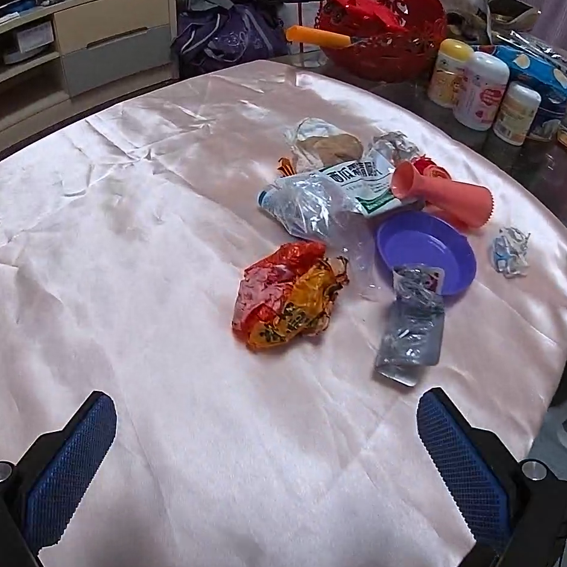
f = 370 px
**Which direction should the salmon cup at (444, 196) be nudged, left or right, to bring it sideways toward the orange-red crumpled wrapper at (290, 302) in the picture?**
left

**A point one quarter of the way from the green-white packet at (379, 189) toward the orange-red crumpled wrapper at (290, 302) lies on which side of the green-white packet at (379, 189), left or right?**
left

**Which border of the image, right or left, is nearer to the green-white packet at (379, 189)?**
right

